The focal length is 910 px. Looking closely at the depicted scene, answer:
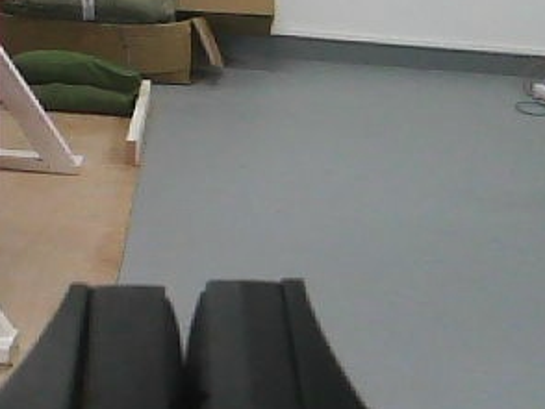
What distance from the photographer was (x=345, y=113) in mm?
3424

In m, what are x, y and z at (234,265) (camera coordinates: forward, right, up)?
(2.212, -0.091, -0.145)

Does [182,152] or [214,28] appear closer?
[182,152]

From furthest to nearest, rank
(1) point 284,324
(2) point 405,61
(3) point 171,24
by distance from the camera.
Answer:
(2) point 405,61
(3) point 171,24
(1) point 284,324

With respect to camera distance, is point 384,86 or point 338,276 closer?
point 338,276

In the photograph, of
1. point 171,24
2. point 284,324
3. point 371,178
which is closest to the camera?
point 284,324

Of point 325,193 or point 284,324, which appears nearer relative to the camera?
point 284,324

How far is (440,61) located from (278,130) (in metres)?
1.29

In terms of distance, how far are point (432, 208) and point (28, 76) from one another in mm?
1397

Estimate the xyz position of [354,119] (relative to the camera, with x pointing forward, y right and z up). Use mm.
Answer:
(3388, 301, 313)

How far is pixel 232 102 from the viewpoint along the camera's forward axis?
340.7 centimetres

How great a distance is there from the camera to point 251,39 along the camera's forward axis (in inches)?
161.28

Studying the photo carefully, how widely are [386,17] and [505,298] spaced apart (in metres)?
2.13

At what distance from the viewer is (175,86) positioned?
3.54 meters

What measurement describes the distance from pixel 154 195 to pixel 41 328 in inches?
30.22

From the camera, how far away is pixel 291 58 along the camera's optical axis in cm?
412.6

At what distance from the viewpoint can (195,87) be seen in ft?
11.61

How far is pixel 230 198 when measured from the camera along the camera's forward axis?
2.58 metres

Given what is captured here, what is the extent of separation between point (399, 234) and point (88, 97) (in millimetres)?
1189

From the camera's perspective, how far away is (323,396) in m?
0.10

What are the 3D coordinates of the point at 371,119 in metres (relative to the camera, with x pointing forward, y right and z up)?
(3.408, 0.363, 0.315)

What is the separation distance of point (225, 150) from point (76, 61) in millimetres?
608

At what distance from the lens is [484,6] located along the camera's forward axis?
4095mm
